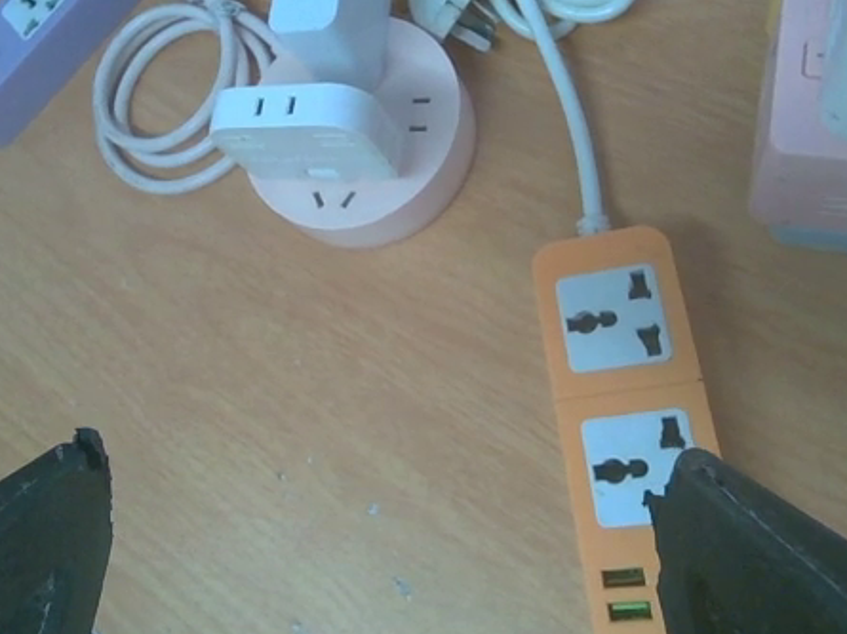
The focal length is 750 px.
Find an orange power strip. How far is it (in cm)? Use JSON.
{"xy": [632, 408], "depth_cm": 24.5}
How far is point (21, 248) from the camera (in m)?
0.40
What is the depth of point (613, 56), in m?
0.32
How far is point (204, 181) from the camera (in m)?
0.36
